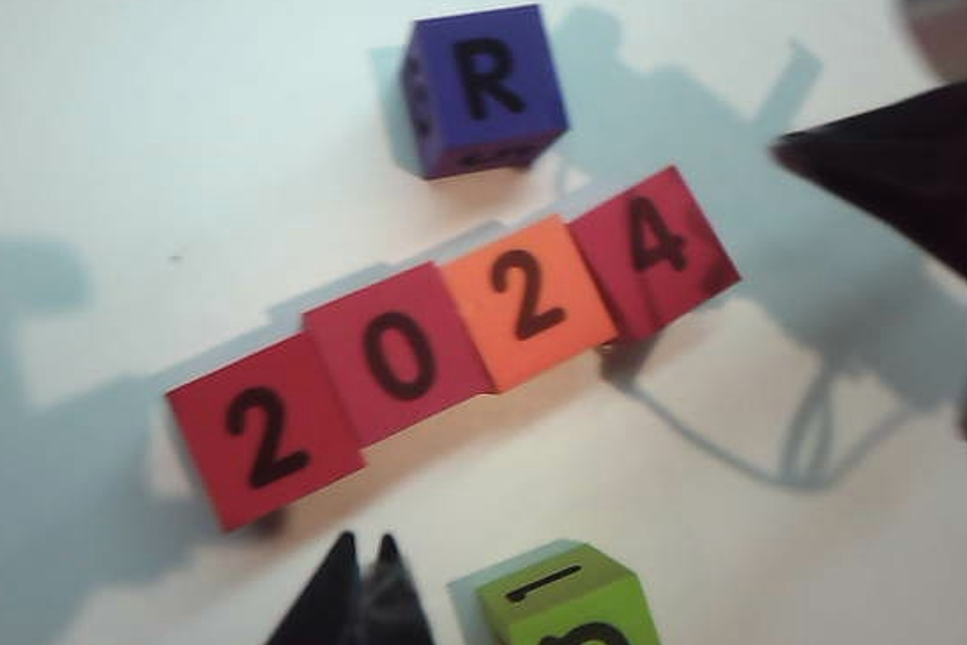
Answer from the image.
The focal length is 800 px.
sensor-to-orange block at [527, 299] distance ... 28.9 centimeters
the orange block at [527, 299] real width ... 4.9 centimeters
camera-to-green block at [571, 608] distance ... 27.6 centimeters
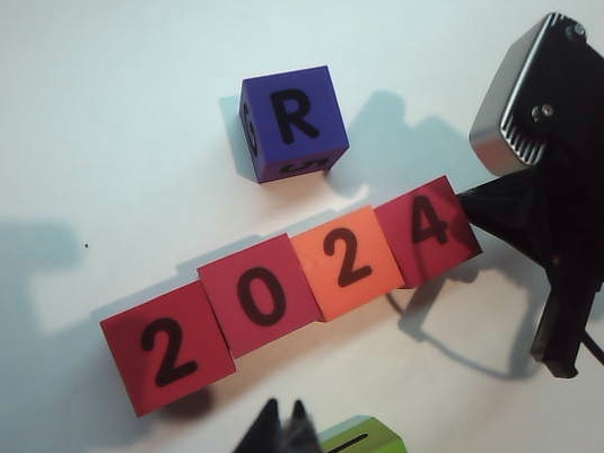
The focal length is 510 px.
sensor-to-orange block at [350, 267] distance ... 28.2 centimeters
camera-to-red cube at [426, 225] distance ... 29.6 centimeters
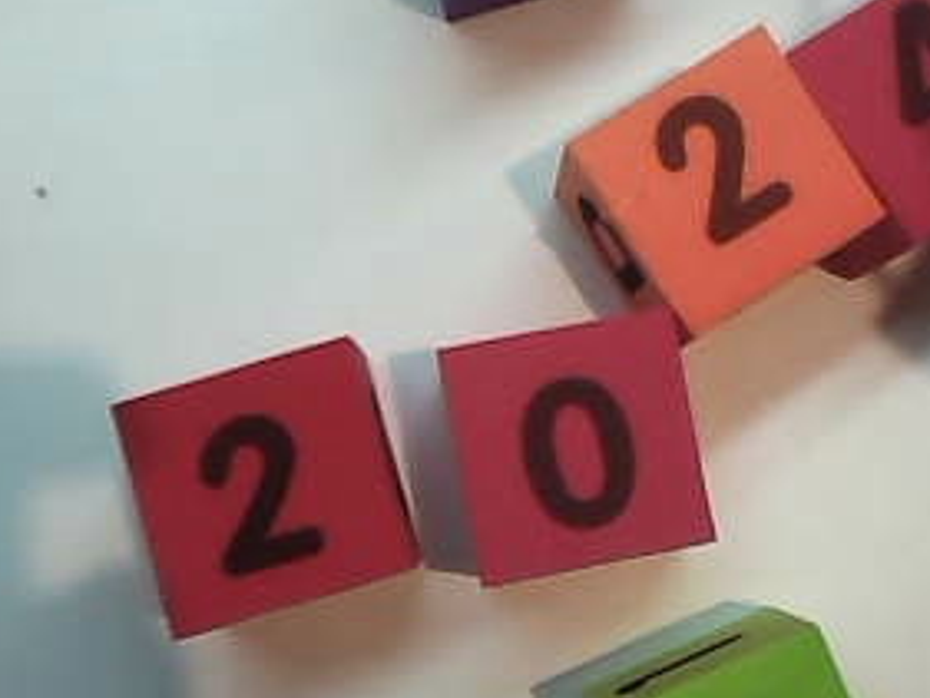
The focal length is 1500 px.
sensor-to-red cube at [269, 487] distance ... 30.6 centimeters
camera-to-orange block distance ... 32.1 centimeters
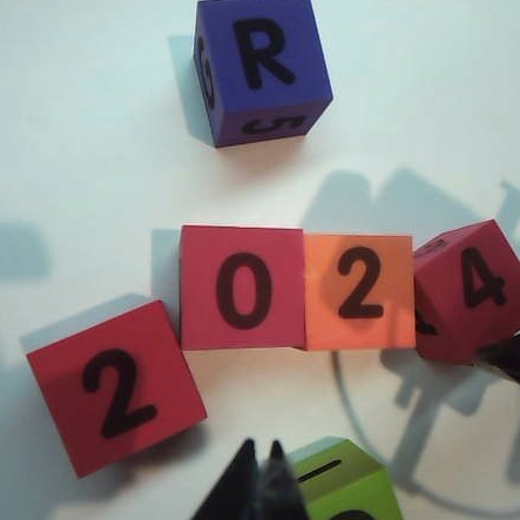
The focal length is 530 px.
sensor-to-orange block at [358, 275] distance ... 23.2 centimeters
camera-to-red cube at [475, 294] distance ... 24.6 centimeters
